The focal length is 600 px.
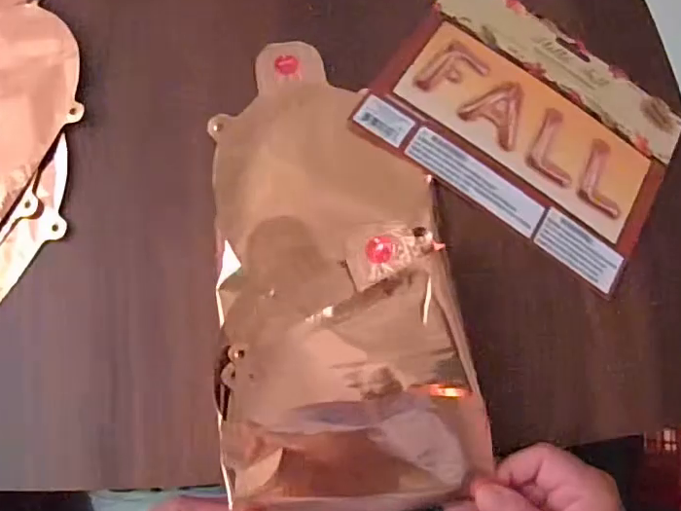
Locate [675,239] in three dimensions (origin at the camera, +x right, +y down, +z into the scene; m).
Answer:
(0.224, -0.017, 0.356)

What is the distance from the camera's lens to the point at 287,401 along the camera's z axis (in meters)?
0.31

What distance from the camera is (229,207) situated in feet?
1.12

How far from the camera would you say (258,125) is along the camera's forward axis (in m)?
0.35

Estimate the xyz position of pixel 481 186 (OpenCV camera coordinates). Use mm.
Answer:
(85, -43, 354)

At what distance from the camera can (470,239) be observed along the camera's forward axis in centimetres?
35.0

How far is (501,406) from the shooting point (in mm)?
326

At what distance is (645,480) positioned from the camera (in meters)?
0.65

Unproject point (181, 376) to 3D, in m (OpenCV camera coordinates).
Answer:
(-0.088, 0.067, 0.319)

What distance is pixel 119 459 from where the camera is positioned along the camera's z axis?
30.4 cm

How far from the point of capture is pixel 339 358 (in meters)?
0.31

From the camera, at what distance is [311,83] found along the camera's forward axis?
1.193ft
